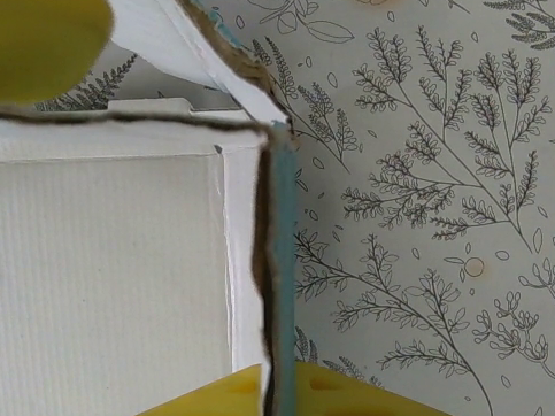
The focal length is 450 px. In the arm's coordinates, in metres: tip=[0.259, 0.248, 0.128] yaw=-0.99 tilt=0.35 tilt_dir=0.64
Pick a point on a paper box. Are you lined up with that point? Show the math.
Paper box: at (29, 183)
Going straight down, the gripper lands at: (284, 268)
Error right in the image ≈ -0.116 m
Error up in the image ≈ 0.042 m
Image right, in the arm's axes = (cos(yaw), sin(yaw)) = (cos(-0.99), sin(-0.99)) = (0.549, -0.836)
Image up, in the arm's axes = (-sin(yaw), cos(yaw)) = (0.836, 0.549)
Move = error right * image right + error up * image up = -0.116 * (0.549, -0.836) + 0.042 * (0.836, 0.549) = (-0.029, 0.120) m
Goal = tip + move = (0.259, 0.248) + (-0.029, 0.120) = (0.230, 0.368) m
Length of the move = sqrt((-0.029)^2 + 0.120^2) = 0.123 m
Lined up (within 0.02 m)? 0.123 >= 0.02, so no
